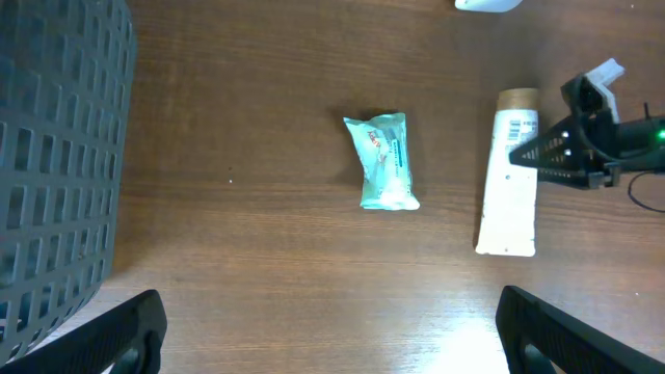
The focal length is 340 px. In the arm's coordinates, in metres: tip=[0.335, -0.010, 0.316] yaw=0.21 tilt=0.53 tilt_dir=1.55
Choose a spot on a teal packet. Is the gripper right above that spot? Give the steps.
Teal packet: pixel (379, 134)
Where the gripper would land: (297, 229)
Offset right in the picture ≈ 0.093 m
Offset up in the picture ≈ 0.115 m
Picture right, in the arm's axes = (cos(yaw), sin(yaw)) = (cos(0.21), sin(0.21)) = (0.978, 0.208)
Picture up, in the arm's axes = (-sin(yaw), cos(yaw)) = (-0.208, 0.978)
Move = offset right · picture right + offset up · picture up = 0.093 · (0.978, 0.208) + 0.115 · (-0.208, 0.978) = (0.067, 0.132) m
Target = tip + move = (0.335, -0.010) + (0.067, 0.132) = (0.402, 0.122) m
Length of the move = √(0.067² + 0.132²) = 0.148 m
Lined up (within 0.02 m)? 0.148 ≥ 0.02, so no
